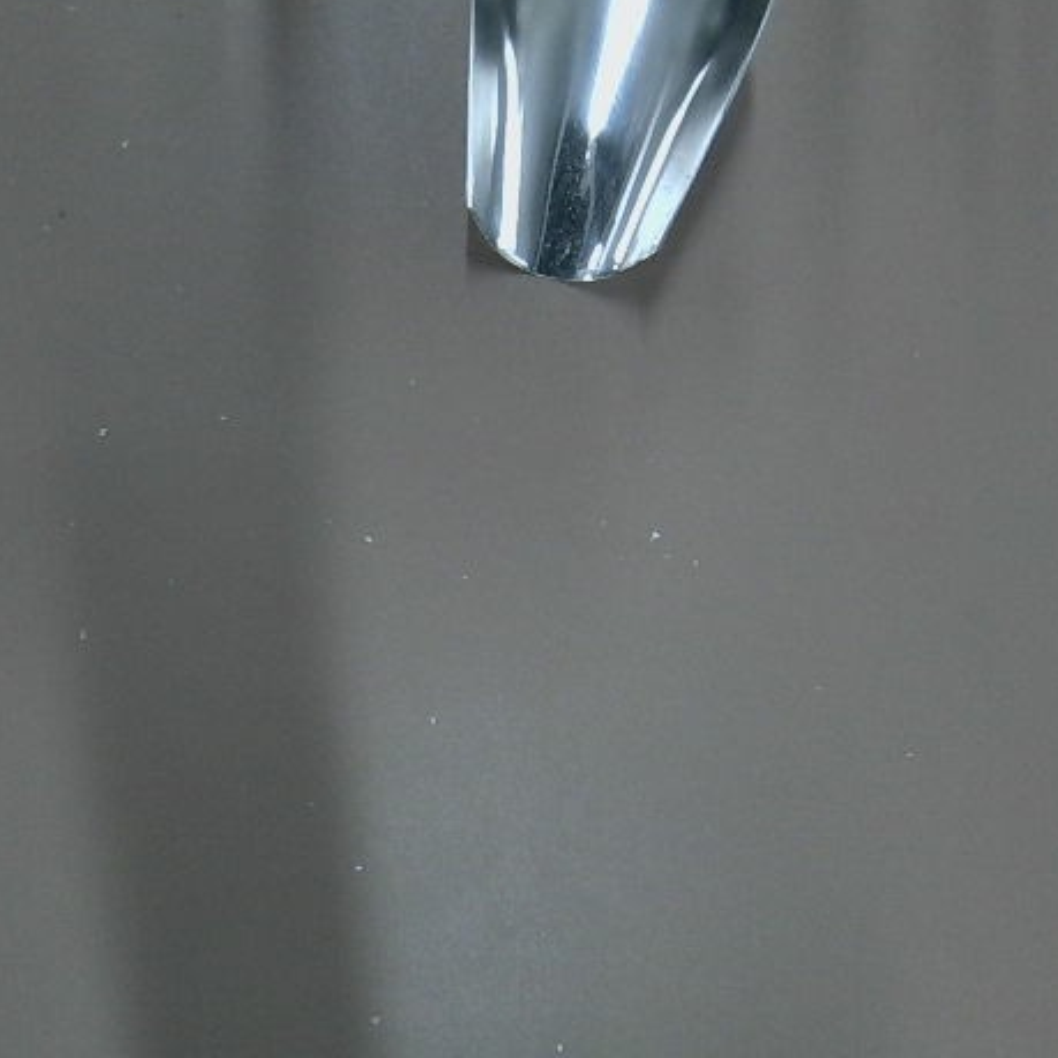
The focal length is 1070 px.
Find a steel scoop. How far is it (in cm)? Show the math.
Pixel: (611, 102)
Edges: (464, 117), (727, 117)
Apparent size = 727 - 464 = 263 px
True size ≈ 8.8 cm
Distance = focal length · true size / apparent size = 1070 · 8.8 / 263 = 35.8 cm
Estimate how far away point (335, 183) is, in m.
0.381
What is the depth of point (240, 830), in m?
0.387
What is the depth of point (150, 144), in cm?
38.0
